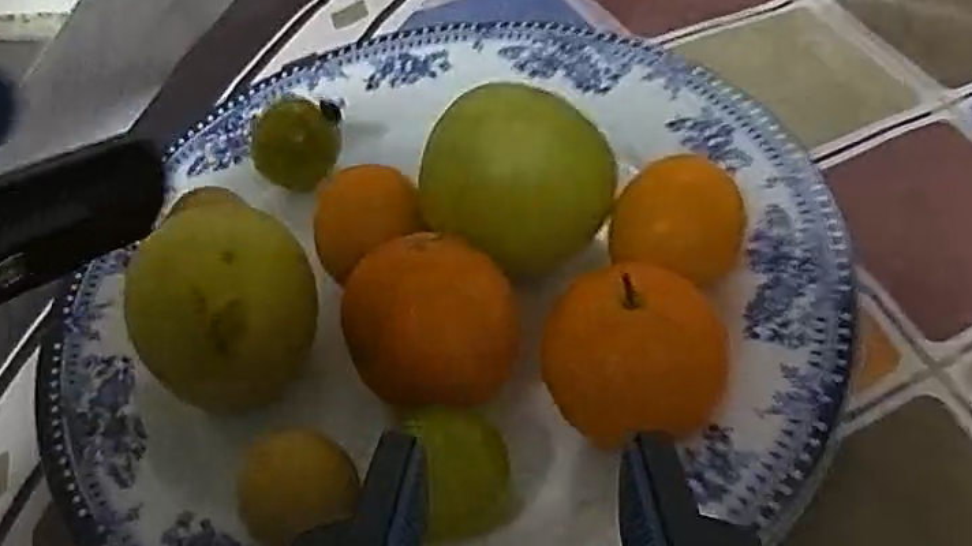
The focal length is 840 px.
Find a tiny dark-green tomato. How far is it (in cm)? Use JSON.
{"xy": [294, 145], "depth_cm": 23.9}
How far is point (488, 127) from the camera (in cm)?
19.9
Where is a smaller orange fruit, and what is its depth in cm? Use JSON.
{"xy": [677, 220], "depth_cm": 20.0}
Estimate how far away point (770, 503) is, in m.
0.16
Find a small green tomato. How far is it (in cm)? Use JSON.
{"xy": [464, 470], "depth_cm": 16.5}
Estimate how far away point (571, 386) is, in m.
0.17
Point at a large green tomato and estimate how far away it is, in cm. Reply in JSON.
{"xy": [518, 178], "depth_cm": 19.5}
